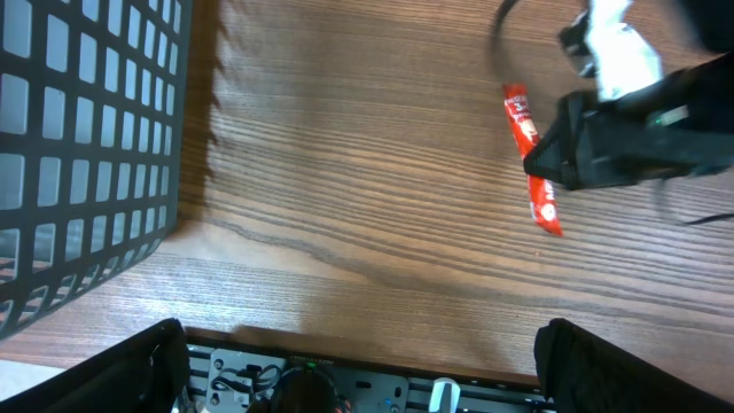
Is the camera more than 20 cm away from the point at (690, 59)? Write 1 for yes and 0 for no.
1
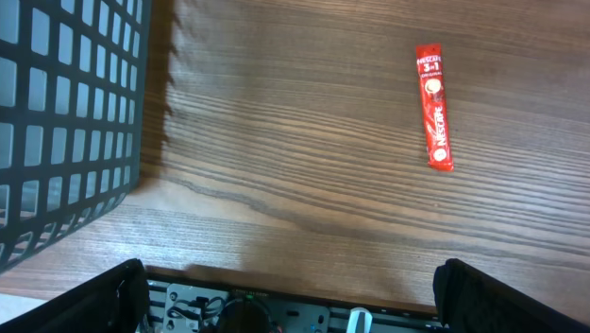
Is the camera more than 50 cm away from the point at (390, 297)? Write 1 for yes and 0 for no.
0
